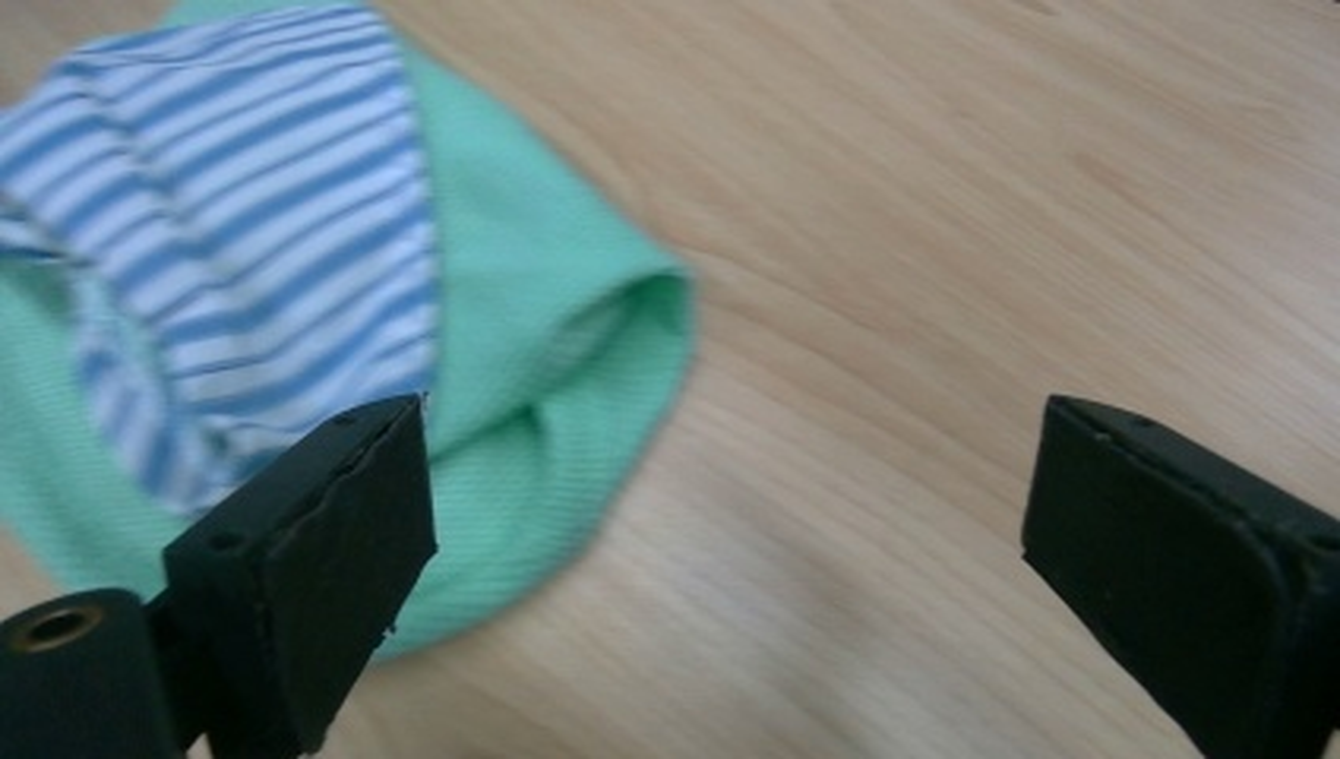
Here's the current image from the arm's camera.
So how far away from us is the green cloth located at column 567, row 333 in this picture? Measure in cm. 15.0
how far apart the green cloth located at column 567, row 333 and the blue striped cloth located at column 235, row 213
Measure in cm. 7.9
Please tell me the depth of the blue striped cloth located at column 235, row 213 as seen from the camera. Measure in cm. 15.2
